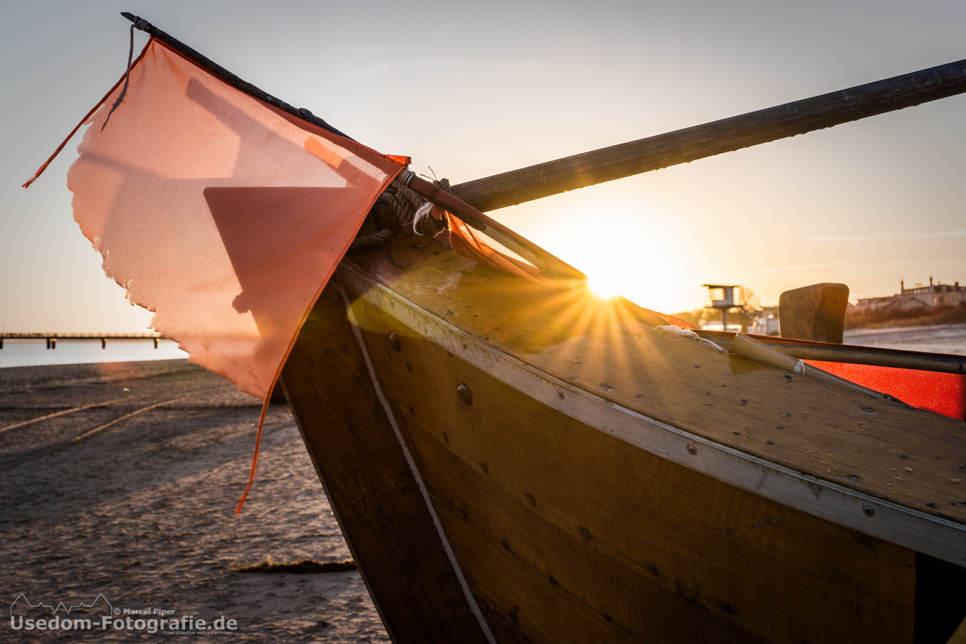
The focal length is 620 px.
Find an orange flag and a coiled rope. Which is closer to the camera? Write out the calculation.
Orange flag: pixel (218, 213), depth ~ 94.6 cm
Coiled rope: pixel (399, 215), depth ~ 105.0 cm
Comparison: 94.6 < 105.0
Answer: orange flag
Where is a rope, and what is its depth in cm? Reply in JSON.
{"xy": [124, 76], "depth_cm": 114.8}
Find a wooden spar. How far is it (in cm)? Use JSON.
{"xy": [226, 73], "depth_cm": 104.9}
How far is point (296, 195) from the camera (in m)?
0.92
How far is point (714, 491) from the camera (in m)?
0.62
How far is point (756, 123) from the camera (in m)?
1.08
